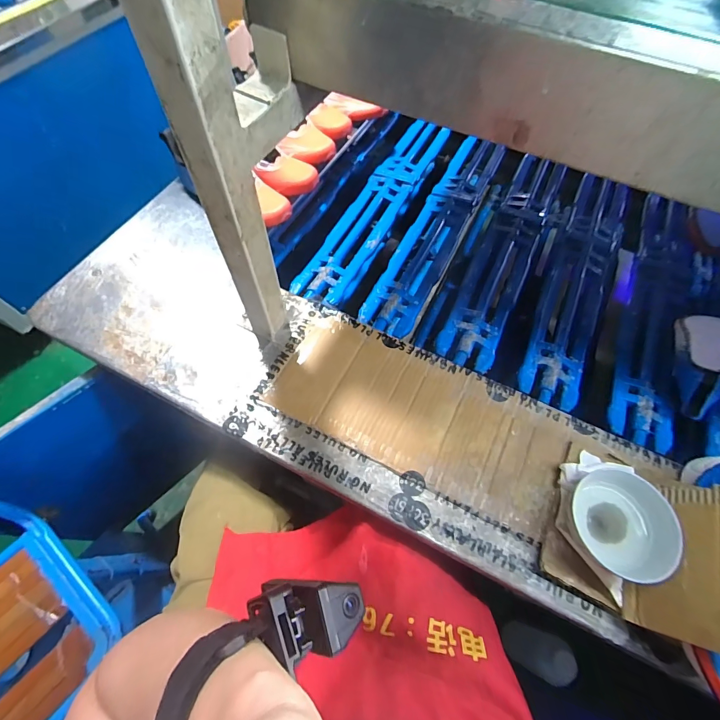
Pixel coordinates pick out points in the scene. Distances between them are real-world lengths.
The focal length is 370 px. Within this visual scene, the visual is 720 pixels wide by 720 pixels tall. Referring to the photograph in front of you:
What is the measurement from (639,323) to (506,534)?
0.477 metres

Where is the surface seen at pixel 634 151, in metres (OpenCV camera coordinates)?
(0.204, -0.155, 0.277)

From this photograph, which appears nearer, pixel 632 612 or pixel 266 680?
pixel 266 680

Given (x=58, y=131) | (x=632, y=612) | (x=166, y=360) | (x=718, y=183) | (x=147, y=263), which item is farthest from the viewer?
(x=58, y=131)

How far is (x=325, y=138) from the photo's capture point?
0.716 metres

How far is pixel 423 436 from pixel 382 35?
0.415m

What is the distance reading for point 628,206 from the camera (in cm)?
79.3

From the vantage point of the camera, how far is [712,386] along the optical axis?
1.674 feet

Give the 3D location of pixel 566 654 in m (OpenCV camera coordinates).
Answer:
(0.430, 0.614, 0.773)

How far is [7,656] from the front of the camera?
0.547m

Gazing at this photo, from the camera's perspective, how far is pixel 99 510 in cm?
83.9

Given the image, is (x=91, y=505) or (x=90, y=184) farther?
(x=90, y=184)

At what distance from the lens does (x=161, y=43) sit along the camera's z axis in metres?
0.242

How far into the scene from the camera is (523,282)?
2.241ft

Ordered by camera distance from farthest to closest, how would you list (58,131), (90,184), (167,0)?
(90,184) → (58,131) → (167,0)

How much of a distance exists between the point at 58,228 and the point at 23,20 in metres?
0.576

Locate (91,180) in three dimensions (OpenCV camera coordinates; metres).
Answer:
(-0.839, -0.561, 1.170)

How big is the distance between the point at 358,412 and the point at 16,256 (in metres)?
1.251

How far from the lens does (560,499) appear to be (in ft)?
1.478

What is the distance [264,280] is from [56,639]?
2.053ft

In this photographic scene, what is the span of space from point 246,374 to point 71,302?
0.315m

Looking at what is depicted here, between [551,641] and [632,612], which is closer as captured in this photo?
[632,612]

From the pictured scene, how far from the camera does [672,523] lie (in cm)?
39.2
